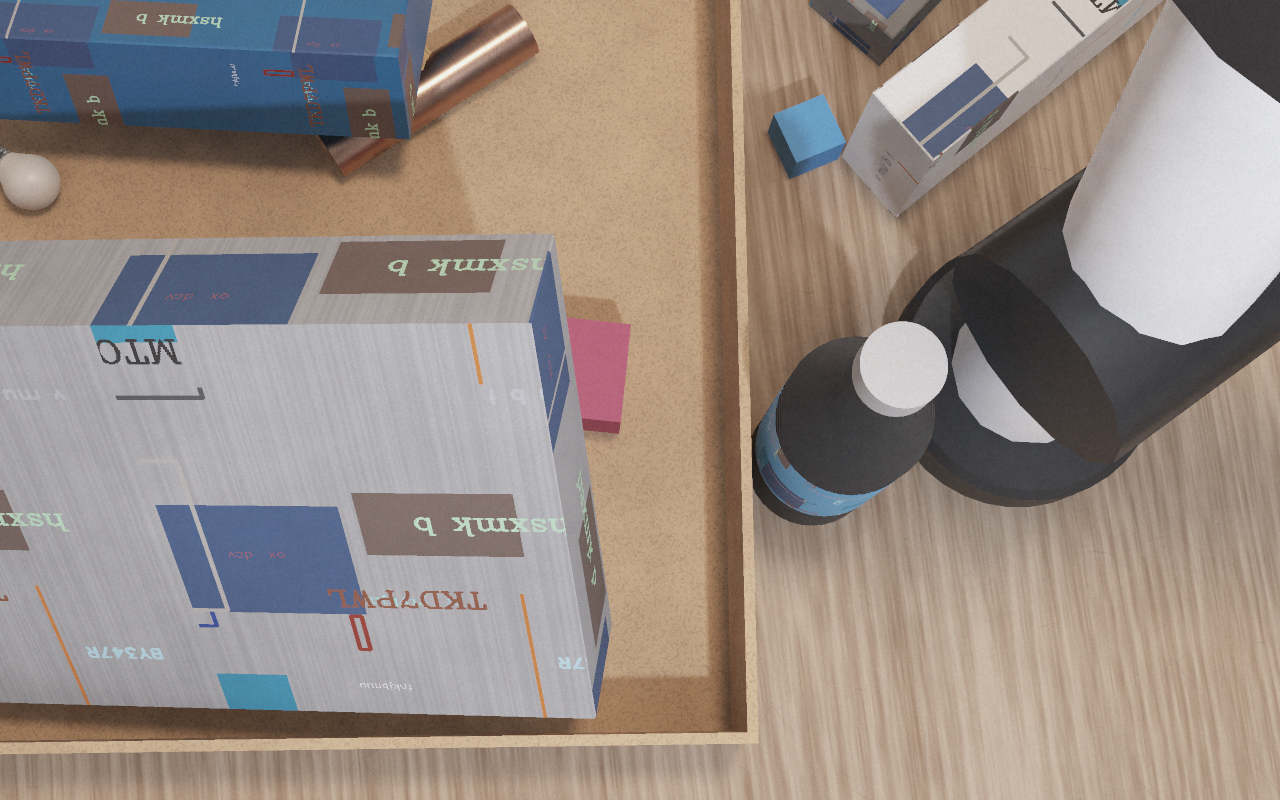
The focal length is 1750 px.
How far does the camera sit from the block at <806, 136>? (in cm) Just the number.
81.8

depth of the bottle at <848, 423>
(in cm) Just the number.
63.9

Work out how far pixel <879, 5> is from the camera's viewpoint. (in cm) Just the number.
82.0

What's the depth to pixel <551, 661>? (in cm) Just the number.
68.4

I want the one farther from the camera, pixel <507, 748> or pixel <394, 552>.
pixel <507, 748>

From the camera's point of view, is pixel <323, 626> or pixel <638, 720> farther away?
pixel <638, 720>

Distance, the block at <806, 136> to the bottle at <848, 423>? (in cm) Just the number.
22.3

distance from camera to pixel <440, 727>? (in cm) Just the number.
78.6

